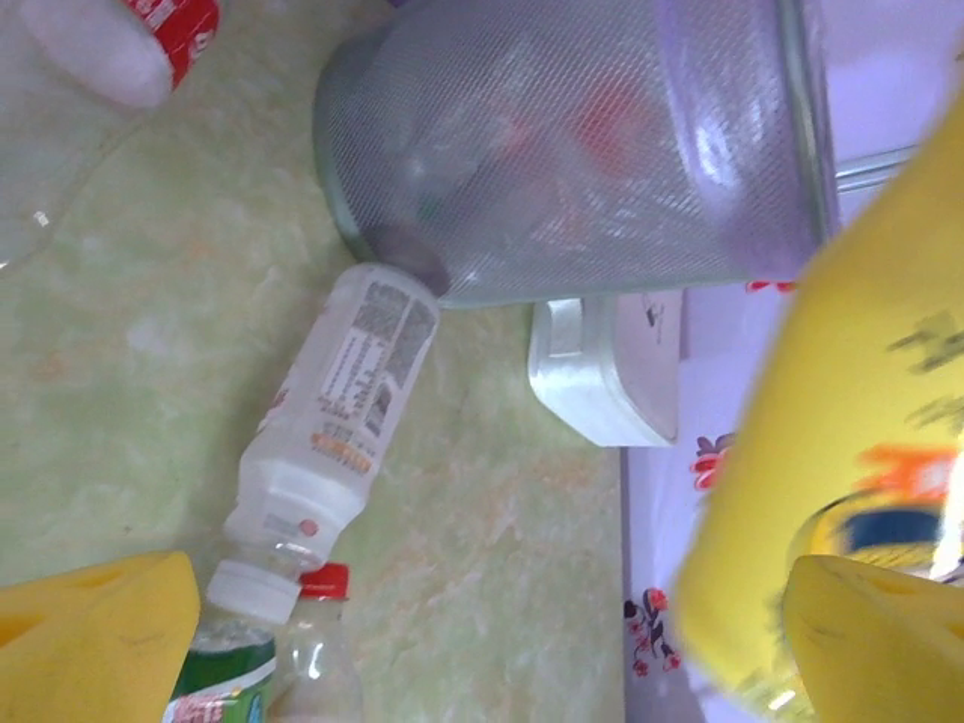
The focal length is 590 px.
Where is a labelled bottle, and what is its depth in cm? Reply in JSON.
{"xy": [323, 693], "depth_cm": 32.5}
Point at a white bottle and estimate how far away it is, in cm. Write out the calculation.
Location: (317, 452)
Edges: (233, 610), (412, 279)
Size in pixels = √((412 - 233)² + (610 - 279)²) = 376 px
True size ≈ 19.6 cm
Depth = focal length · true size / size in pixels = 590 · 19.6 / 376 = 30.8 cm
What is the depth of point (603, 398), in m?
0.570
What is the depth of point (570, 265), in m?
0.343
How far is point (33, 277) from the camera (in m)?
0.246
